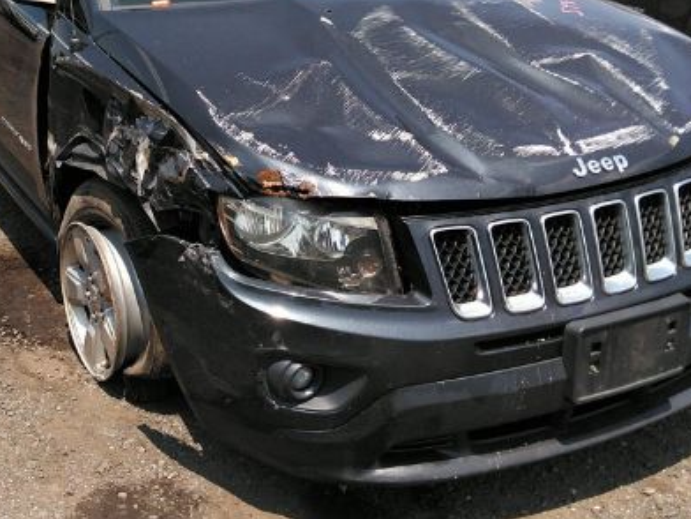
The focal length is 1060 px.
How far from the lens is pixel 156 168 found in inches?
108

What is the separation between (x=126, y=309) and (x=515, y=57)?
132 cm

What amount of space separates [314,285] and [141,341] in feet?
2.32

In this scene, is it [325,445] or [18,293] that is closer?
[325,445]

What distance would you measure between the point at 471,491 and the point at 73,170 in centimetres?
151

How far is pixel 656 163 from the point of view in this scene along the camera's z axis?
282 centimetres

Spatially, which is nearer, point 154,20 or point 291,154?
point 291,154

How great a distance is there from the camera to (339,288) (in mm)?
2549

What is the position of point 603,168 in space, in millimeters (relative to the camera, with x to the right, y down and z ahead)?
(625, -228, 2705)

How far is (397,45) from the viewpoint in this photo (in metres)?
3.06

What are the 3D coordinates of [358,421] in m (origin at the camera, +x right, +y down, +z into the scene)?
(0.03, 0.37, 2.56)

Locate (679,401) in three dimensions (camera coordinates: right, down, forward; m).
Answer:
(0.86, 0.36, 2.98)

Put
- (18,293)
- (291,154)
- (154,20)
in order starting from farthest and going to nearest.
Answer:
(18,293)
(154,20)
(291,154)

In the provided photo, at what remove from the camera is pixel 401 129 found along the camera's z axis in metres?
2.67

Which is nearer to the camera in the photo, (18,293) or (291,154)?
(291,154)

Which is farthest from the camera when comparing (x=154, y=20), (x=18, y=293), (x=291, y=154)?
(x=18, y=293)

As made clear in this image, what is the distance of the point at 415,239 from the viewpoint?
254 cm

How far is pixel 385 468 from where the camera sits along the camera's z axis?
2.65 m

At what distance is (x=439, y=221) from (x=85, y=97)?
1.21 m

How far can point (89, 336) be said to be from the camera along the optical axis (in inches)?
131

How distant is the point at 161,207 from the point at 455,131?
0.77 meters

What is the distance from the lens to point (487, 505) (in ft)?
10.3

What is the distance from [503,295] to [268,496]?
96cm
